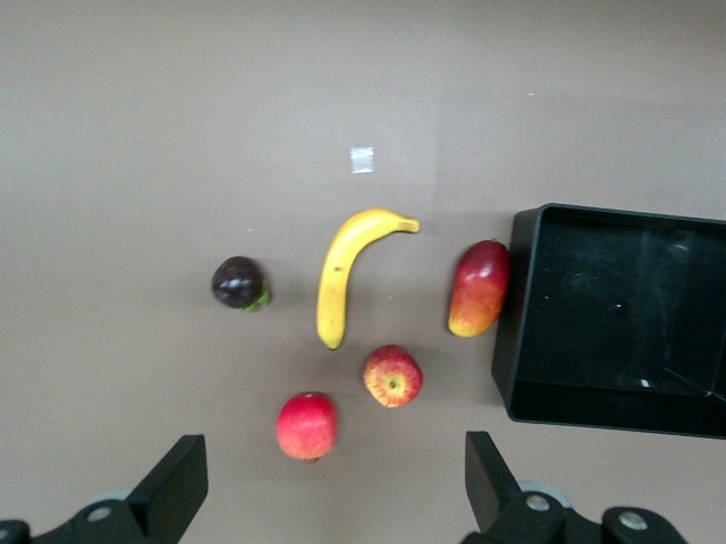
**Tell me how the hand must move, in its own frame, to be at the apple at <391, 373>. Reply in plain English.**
The hand-frame displacement from the fingertips to the apple at <391, 373> is 3.9 cm right, 8.1 cm down and 34.5 cm forward.

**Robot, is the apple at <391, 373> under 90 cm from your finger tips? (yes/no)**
Yes.

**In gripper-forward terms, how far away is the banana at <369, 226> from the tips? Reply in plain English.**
The banana at <369, 226> lies ahead of the gripper tips, along the gripper axis, by 35.4 cm.

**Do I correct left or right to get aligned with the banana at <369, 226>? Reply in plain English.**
The lateral correction needed for the banana at <369, 226> is to the right.

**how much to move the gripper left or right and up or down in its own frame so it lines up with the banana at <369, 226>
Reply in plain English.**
The in-plane displacement from the gripper axis to the banana at <369, 226> amounts to 1.3 cm right and 9.0 cm up.

